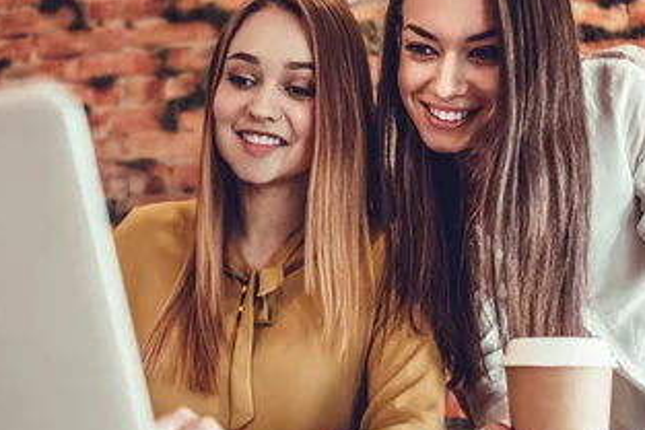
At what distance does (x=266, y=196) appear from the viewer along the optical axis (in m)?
1.52

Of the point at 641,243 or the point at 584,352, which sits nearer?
the point at 584,352

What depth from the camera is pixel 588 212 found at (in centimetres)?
130

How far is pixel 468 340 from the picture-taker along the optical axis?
127 cm

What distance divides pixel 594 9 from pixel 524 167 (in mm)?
1151

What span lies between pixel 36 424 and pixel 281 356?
2.86ft

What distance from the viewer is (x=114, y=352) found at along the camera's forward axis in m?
0.43

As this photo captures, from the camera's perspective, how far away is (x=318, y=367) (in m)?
1.31

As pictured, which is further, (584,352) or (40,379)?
(584,352)

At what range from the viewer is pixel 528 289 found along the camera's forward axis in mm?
1265

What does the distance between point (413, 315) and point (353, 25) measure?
1.52 ft

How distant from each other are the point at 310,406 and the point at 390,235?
27cm

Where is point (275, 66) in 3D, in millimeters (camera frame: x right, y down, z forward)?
(-70, -218, 1466)

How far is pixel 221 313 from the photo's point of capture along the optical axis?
139cm

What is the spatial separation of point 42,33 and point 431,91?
1.64 m

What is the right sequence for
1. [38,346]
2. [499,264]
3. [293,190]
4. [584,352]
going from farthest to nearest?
[293,190] > [499,264] > [584,352] > [38,346]

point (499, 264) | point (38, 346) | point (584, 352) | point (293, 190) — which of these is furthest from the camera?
point (293, 190)

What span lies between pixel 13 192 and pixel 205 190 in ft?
3.54

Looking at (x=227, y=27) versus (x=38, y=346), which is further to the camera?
(x=227, y=27)

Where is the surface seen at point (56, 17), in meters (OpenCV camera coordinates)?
(-0.72, -0.53, 2.67)

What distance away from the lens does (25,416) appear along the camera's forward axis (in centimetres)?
46

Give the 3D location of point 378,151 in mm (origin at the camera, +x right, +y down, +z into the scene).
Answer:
(81, -93, 1457)

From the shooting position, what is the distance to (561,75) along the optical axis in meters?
1.31
